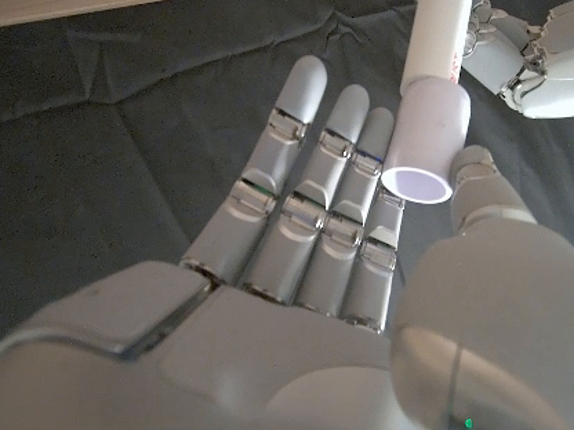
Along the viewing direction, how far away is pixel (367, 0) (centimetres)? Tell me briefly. Relative to the camera, pixel (367, 0) sits at a depth of 56.8 centimetres.
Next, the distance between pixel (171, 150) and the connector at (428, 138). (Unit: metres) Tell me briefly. The distance separating pixel (171, 150) and the connector at (428, 138) is roughly 0.511 metres.
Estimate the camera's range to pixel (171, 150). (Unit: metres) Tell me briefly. The camera is separated from pixel (171, 150) by 0.563 metres.
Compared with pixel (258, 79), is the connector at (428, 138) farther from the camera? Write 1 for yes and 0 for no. 0
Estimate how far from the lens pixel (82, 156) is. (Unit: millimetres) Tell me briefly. From where the picture was taken, pixel (82, 156) is about 548 millimetres away.
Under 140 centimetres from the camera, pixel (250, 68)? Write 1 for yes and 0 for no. 1
